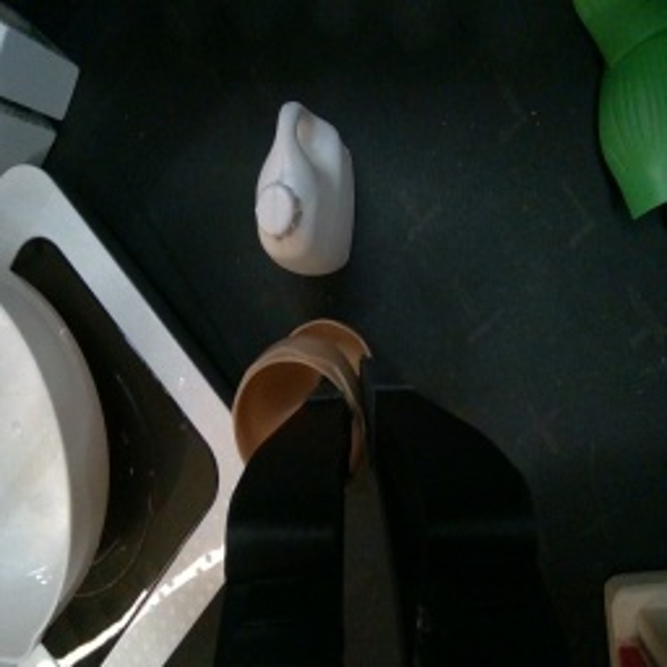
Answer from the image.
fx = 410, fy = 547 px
1. Distance of the white jug at [303, 191] from the lens? A rough figure will do.
roughly 118 mm
2. From where this photo was taken, how far away is point [415, 243]? A rough figure will do.
roughly 172 mm
3. Give the depth of point [535, 603] relative to the camera. A rough figure will do.
roughly 67 mm
4. Point [214, 282] is how far from the camera? A rough figure will do.
roughly 187 mm
5. What's the spatial distance between the white jug at [303, 191] and point [214, 282]? A rough figure will do.
roughly 84 mm
